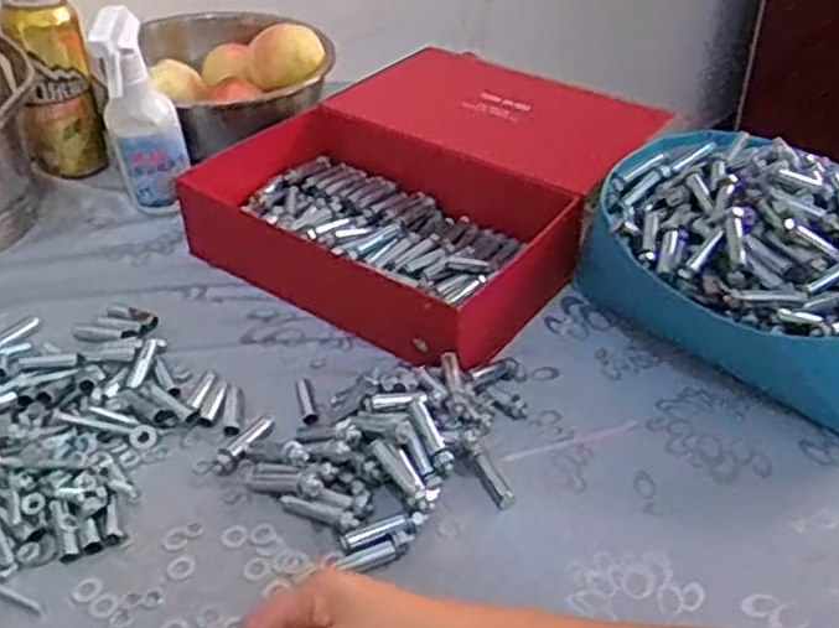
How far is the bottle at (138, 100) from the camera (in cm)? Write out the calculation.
Opposite edges: (112, 5), (164, 213)
Actual size ≈ 18.6 cm
Apparent size = √((164 - 112)² + (213 - 5)²) = 214 px
Focal length ≈ 860 px
Distance from the camera = focal length × actual size / apparent size = 860 × 18.6 / 214 = 74.7 cm
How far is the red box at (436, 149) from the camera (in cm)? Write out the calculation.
Opposite edges: (196, 164), (522, 328)
Actual size ≈ 34.1 cm
Apparent size = √((522 - 196)² + (328 - 164)²) = 365 px
Distance from the camera = focal length × actual size / apparent size = 860 × 34.1 / 365 = 80.3 cm
